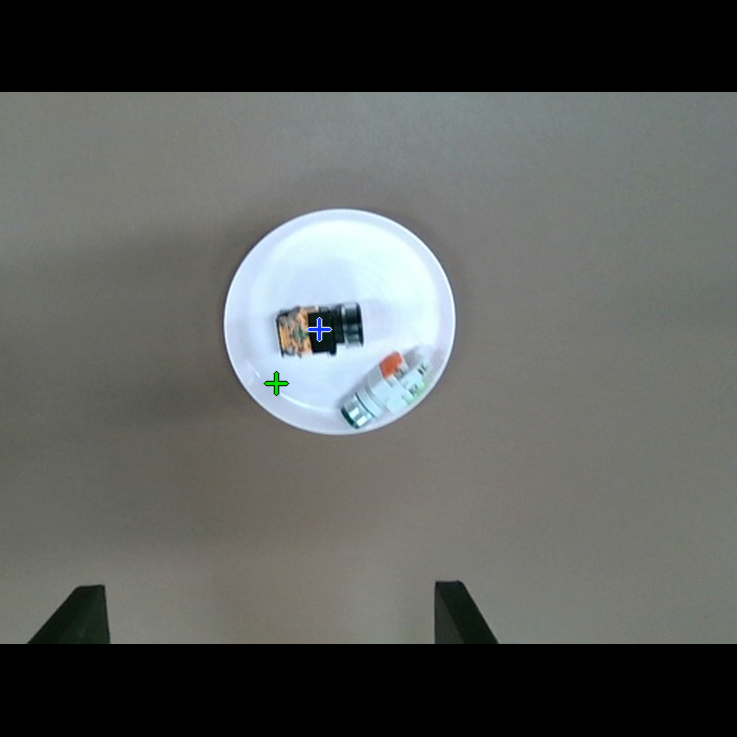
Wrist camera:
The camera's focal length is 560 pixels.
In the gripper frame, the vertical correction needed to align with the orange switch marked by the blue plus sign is 7.6 centimetres up.
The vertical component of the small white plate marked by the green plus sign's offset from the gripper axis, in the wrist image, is 2.9 centimetres up.
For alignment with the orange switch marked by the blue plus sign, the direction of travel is right.
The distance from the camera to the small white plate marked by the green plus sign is 47.6 centimetres.
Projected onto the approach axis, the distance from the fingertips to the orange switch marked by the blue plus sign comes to 27.8 centimetres.
